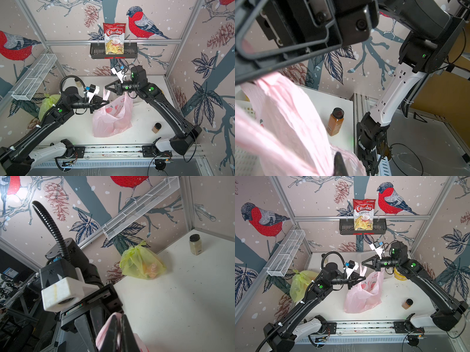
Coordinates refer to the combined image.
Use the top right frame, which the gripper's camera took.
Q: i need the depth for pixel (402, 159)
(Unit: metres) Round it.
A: 0.59 metres.
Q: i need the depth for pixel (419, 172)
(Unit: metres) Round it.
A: 0.57 metres.
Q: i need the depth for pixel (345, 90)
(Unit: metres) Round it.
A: 0.83 metres.
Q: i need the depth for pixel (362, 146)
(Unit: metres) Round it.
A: 0.54 metres.
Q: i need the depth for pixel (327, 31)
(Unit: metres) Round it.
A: 0.08 metres.
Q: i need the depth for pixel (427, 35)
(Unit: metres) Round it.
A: 0.32 metres.
